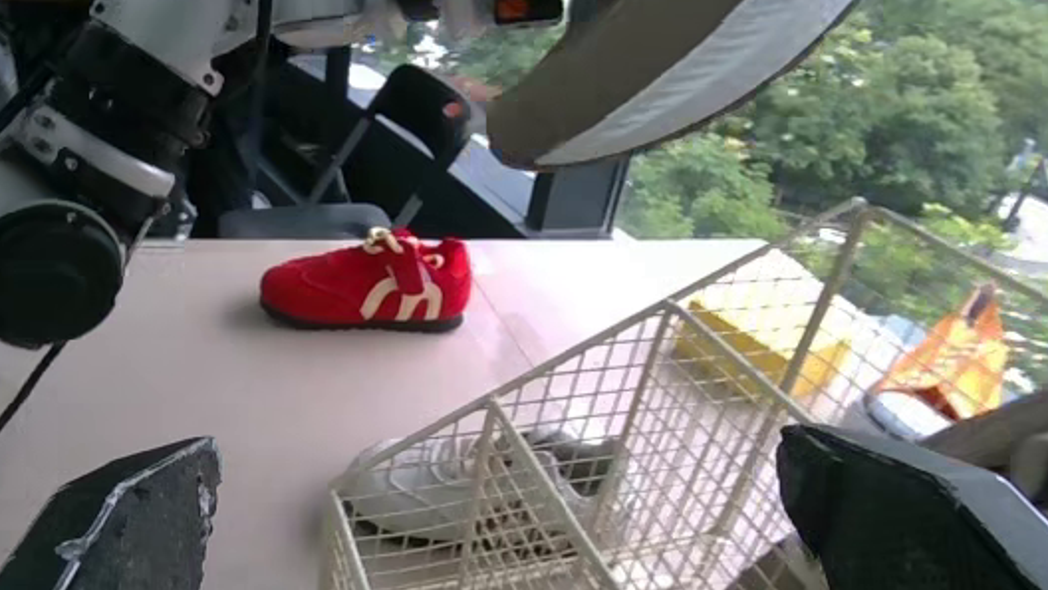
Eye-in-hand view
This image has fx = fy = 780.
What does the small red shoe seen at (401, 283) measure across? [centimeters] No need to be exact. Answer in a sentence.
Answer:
From the image, the width of the small red shoe seen at (401, 283) is estimated at 7 centimeters.
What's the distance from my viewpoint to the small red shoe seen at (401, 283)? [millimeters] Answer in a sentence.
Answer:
The distance from the camera to the small red shoe seen at (401, 283) is 588 millimeters.
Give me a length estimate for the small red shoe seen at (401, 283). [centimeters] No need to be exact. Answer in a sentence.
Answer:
Tip to tip, the small red shoe seen at (401, 283) measures about 16 centimeters.
